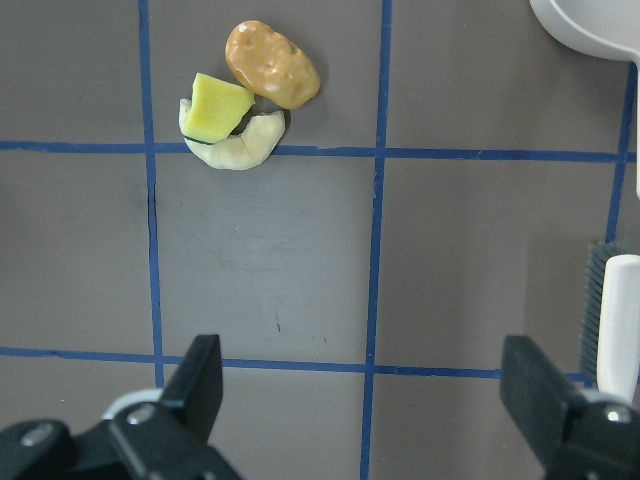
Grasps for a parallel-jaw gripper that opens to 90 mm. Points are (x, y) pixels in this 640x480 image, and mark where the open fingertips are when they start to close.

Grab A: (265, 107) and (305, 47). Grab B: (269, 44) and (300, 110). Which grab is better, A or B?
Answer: A

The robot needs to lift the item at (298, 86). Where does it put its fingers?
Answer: [[253, 106], [295, 33]]

